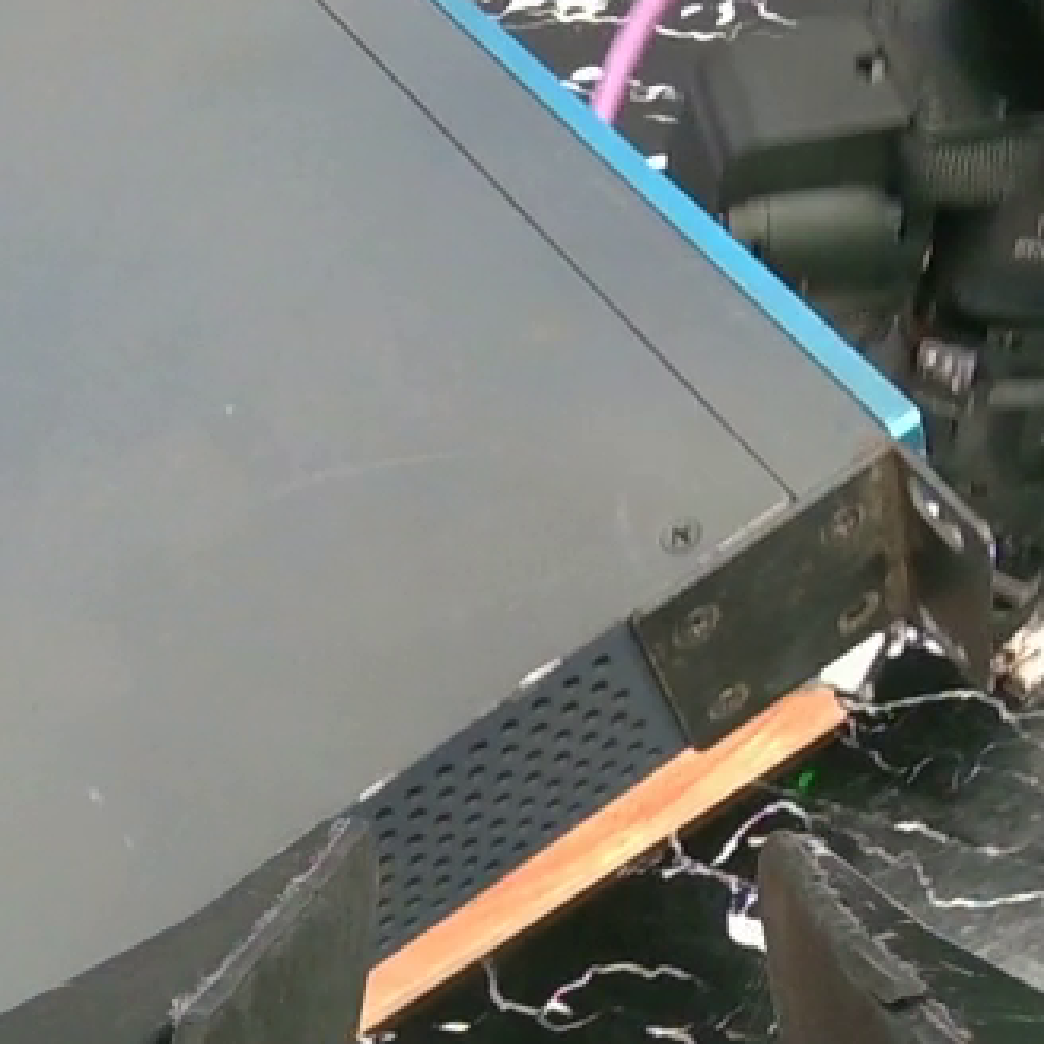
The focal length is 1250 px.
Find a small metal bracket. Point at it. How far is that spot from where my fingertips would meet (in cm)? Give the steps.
Where the fingertips would meet: at (568, 869), depth ≈ 14.9 cm
Small metal bracket: at (886, 552), depth ≈ 17.5 cm
Ahead = object depth - fingertip depth = 17.5 - 14.9 = 2.6 cm
Right of the fingertips ≈ 4.4 cm
Down from the fingertips ≈ -4.1 cm
Distance = √(ahead² + right² + down²) = √(2.6² + 4.4² + (-4.1)²) = 6.6 cm
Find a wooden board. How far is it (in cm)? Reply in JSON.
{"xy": [695, 784], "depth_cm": 49.0}
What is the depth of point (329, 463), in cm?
18.3
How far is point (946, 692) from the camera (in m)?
0.494
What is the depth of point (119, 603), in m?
0.182
